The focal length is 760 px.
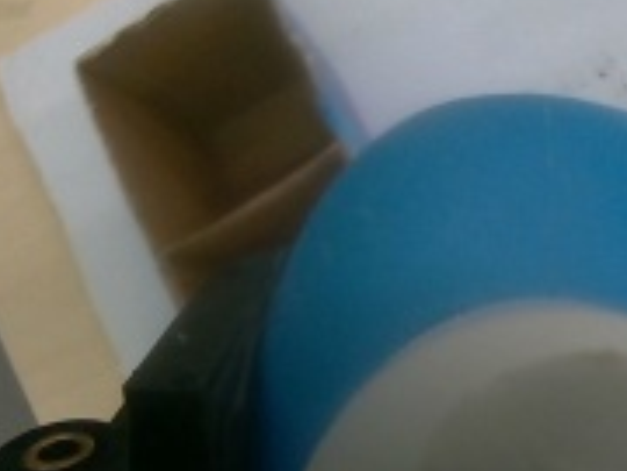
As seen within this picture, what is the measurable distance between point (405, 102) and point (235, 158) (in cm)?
11.9

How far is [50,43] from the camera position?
1.877ft

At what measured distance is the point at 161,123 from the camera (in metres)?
0.440

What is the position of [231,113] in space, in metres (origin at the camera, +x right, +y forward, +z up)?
(-0.051, 0.506, 0.079)

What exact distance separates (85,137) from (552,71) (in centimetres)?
32.4

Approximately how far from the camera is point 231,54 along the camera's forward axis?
0.431m

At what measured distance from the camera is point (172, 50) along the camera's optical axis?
395mm

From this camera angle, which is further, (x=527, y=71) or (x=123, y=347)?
(x=123, y=347)

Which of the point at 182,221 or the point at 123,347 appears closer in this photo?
the point at 182,221

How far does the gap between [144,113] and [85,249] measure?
0.540ft

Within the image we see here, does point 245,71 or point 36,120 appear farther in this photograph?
point 36,120

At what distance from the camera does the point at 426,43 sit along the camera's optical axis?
19.29 inches

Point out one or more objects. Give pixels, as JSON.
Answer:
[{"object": "bottle", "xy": [534, 266]}]

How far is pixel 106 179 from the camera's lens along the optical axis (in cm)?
55.2

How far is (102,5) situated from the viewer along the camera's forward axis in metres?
0.563

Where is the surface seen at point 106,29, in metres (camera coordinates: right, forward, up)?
(-0.143, 0.560, 0.144)

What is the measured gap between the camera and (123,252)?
1.788ft

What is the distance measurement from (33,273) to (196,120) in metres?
0.182
